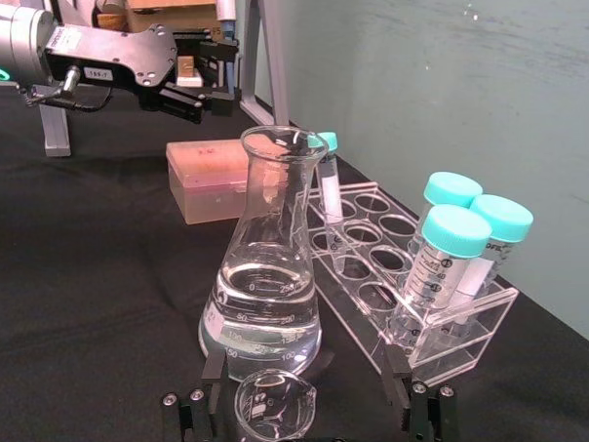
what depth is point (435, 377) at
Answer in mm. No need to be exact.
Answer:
262
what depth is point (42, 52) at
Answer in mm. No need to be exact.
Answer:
292
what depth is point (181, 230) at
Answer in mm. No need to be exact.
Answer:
372
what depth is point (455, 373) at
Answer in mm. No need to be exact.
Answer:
273
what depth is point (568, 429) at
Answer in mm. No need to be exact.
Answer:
247
